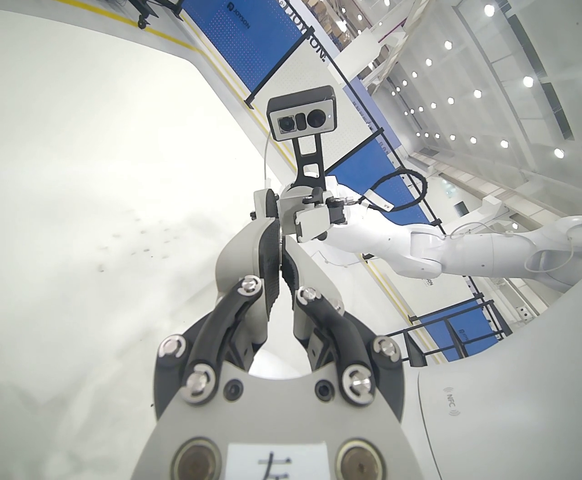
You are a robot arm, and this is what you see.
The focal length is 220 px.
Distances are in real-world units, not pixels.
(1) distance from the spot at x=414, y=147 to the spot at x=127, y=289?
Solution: 843.3 centimeters
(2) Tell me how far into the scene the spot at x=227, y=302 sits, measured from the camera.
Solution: 7.9 centimeters
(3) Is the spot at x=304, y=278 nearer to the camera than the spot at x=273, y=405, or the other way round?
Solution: The spot at x=273, y=405
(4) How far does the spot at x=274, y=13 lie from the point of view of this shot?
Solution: 231.6 centimeters
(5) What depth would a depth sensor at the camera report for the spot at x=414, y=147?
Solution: 675.9 centimeters
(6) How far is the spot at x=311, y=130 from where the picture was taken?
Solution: 21.8 centimeters
